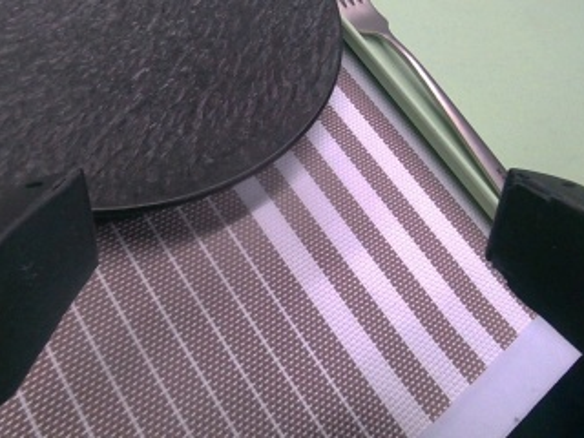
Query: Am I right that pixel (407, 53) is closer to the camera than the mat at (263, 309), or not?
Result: No
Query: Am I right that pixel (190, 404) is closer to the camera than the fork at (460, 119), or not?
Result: Yes
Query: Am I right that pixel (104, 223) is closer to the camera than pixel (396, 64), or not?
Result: Yes
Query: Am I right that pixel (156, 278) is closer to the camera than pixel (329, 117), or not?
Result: Yes
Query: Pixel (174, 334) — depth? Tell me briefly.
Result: Approximately 14.4 centimetres.
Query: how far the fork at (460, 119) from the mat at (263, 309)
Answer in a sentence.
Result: It comes to 14.1 centimetres.
